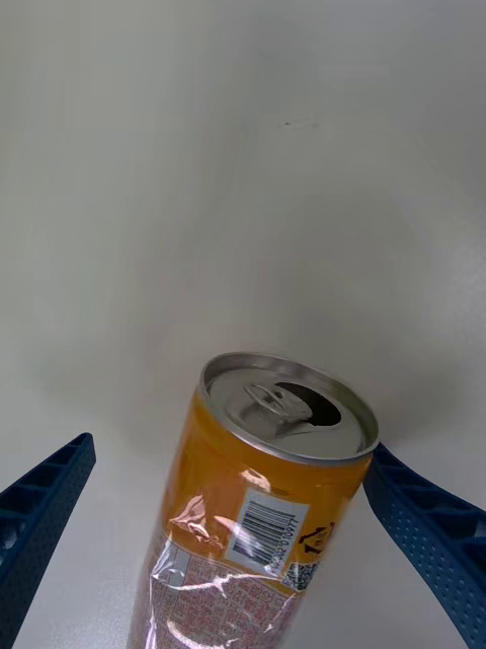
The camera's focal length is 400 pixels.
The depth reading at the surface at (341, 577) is 16cm.
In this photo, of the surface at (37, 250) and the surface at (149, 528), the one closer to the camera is the surface at (37, 250).
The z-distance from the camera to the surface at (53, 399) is 17cm.
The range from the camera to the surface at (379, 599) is 16cm.
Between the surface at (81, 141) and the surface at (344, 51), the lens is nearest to the surface at (344, 51).
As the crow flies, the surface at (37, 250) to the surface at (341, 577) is 18cm.
